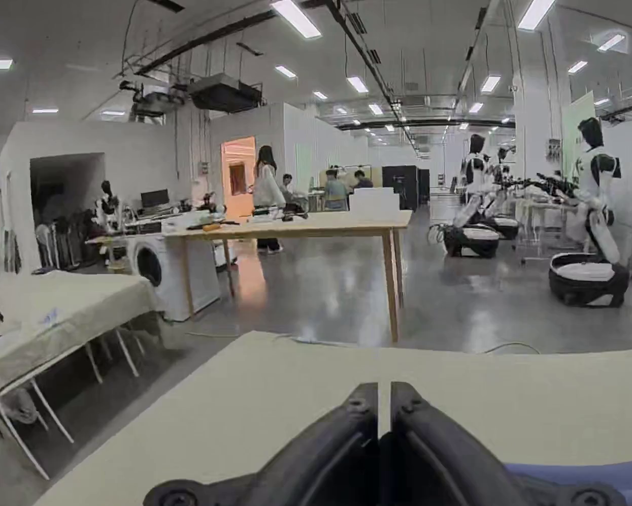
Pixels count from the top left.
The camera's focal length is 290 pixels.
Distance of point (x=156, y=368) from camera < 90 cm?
no

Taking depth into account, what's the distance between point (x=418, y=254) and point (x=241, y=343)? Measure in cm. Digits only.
316.4

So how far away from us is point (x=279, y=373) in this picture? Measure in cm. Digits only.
79.4

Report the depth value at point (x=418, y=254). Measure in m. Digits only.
3.686

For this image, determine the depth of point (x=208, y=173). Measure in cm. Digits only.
742.4

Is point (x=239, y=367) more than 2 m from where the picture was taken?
no

